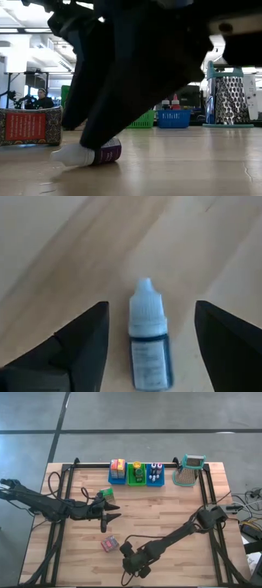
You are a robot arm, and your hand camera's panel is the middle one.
[request] How much should the hand move up or down, in its own frame, to line up with the small bottle seen at <149, 344>?
[reply] Down: 12mm
[request] left/right distance from the fingertips to the small bottle seen at <149, 344>
[reply] Left: 4mm
